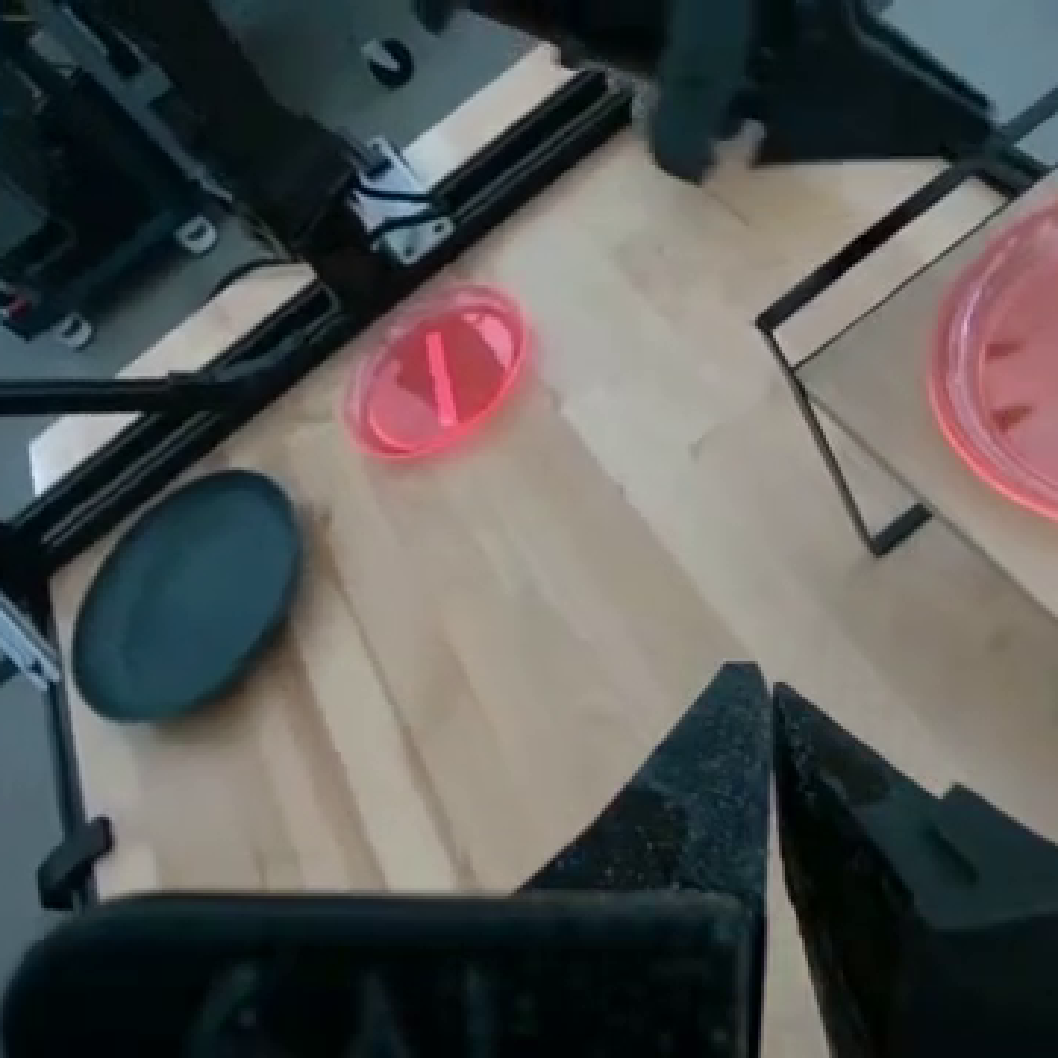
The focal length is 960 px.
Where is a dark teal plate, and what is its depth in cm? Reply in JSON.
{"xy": [195, 586], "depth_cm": 68.8}
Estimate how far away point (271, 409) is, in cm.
76.3
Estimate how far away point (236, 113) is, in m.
0.604
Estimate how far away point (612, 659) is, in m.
0.534
